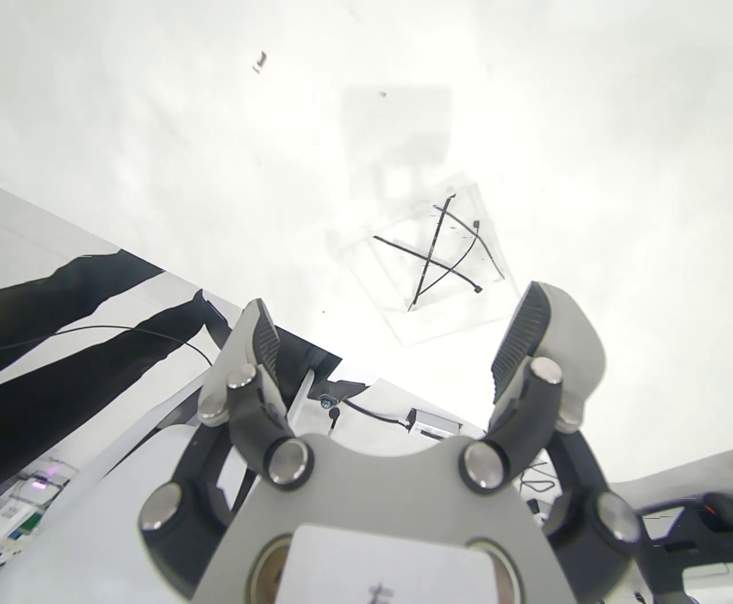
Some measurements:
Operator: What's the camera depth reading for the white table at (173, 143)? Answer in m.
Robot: 0.189 m
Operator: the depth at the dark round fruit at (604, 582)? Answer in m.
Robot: not in frame
